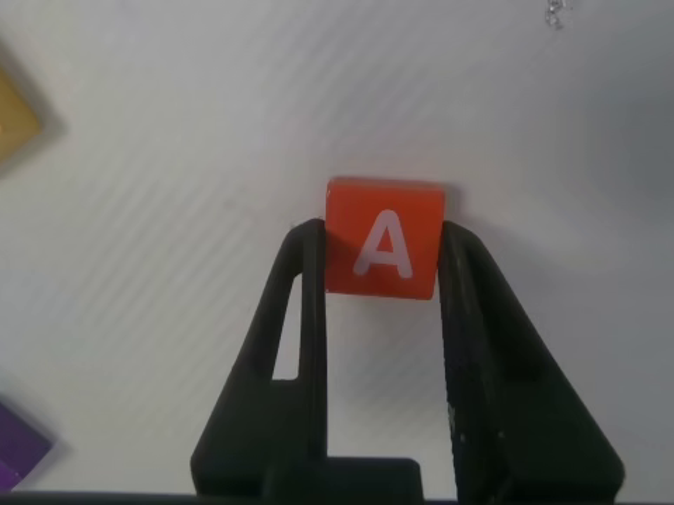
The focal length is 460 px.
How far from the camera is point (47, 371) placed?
15.3cm

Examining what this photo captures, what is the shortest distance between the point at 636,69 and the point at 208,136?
4.55 inches

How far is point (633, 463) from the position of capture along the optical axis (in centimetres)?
15.3

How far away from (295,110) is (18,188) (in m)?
0.09

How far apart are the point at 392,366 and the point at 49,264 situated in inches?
4.40

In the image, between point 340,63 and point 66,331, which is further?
point 66,331

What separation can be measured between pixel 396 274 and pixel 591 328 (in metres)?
0.07

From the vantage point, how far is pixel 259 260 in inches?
5.41

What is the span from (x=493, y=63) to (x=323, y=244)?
0.07 meters

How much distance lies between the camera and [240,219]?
0.440ft

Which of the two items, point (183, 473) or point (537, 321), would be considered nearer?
point (537, 321)

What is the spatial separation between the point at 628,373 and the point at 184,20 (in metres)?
0.17

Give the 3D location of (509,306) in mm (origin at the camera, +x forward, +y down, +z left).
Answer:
(89, 11, -34)

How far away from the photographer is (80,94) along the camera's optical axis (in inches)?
4.95

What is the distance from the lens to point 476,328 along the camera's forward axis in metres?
0.08

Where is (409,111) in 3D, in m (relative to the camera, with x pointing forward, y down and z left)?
(0.123, -0.038, -0.020)

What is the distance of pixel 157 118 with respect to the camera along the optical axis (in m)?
0.13

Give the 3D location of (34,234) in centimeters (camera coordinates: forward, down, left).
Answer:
(13.9, -0.5, 9.2)

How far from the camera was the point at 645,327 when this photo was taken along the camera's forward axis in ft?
0.45

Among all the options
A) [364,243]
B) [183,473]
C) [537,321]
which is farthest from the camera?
[183,473]

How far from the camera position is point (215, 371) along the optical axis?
0.491 feet

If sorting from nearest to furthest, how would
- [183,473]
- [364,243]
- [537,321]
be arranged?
1. [364,243]
2. [537,321]
3. [183,473]

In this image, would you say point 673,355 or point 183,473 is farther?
point 183,473
